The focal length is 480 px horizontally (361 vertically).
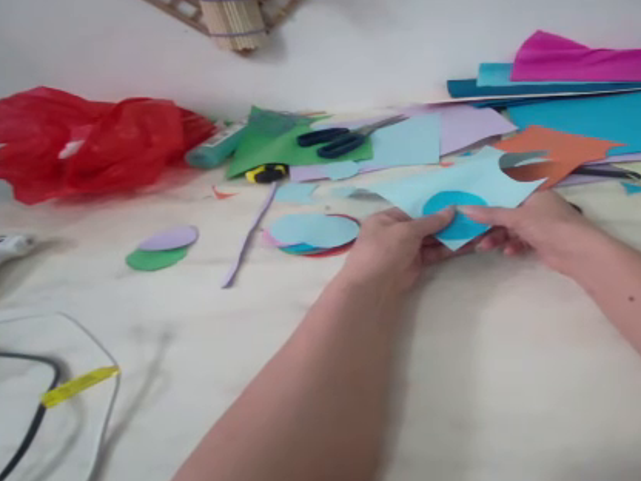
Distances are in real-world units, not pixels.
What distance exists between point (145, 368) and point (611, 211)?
16.85 inches

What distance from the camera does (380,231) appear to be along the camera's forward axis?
0.379 metres

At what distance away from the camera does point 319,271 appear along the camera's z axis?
17.96 inches

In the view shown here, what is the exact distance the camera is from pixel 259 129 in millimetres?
766

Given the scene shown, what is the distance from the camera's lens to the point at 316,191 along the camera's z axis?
1.900 ft

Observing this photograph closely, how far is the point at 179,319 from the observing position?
0.443 meters

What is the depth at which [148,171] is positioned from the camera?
646 mm

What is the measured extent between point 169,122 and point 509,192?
1.574ft

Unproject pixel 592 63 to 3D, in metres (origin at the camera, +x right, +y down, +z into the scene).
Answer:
(0.409, -0.350, 0.624)

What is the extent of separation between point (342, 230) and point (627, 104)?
46.1 cm

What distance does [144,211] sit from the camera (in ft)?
2.055

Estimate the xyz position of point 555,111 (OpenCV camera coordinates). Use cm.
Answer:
(32.0, -23.1, 59.2)

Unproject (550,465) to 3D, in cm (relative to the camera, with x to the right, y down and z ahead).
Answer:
(12.3, 15.5, 27.1)

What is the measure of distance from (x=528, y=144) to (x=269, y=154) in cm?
34.9

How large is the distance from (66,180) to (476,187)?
1.626 feet

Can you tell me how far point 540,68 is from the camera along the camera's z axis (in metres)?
0.657

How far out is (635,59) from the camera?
1.973 feet
